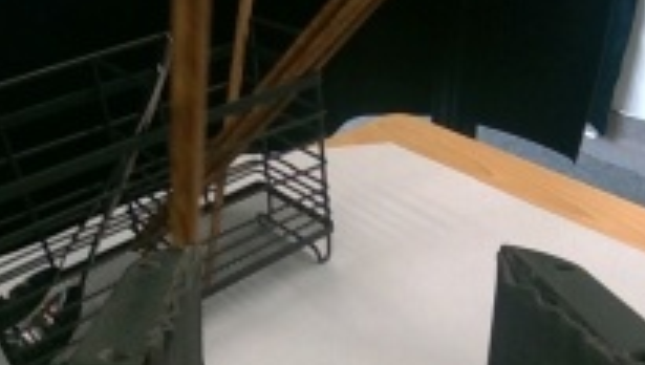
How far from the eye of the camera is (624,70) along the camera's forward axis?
190.5cm

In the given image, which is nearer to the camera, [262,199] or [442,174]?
[262,199]

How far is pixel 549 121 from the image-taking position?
4.941 feet

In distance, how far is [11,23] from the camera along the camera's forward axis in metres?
1.06

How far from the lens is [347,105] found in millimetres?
1564

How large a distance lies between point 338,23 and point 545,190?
265 mm

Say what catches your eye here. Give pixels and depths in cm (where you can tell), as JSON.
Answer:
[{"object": "chopstick", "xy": [190, 58], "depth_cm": 12.8}, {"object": "basket", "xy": [143, 199]}]

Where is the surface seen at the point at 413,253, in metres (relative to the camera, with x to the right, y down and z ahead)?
(0.059, 0.047, 0.448)

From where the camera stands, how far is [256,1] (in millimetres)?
1357

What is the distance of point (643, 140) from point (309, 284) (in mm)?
1723

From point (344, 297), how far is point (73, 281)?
0.16m

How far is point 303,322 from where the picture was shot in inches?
15.44

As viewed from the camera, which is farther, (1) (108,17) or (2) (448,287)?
(1) (108,17)

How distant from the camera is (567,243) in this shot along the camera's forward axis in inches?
17.67

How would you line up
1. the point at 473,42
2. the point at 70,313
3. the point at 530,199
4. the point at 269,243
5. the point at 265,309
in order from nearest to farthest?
the point at 70,313 < the point at 265,309 < the point at 269,243 < the point at 530,199 < the point at 473,42

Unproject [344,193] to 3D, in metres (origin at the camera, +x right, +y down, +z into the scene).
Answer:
(0.016, 0.009, 0.520)

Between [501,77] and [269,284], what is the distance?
4.092 feet

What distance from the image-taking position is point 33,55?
1.10m
